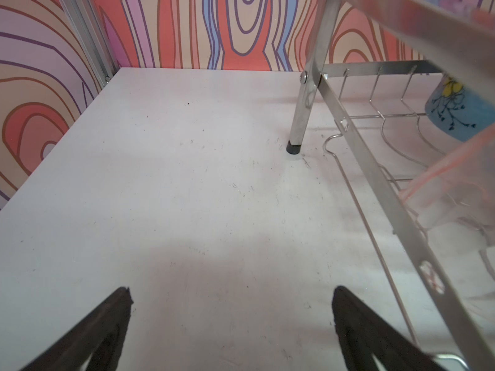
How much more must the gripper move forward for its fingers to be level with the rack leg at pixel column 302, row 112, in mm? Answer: 153 millimetres.
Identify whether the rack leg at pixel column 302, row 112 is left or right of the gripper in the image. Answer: Right.
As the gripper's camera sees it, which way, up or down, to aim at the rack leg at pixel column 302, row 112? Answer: Up.
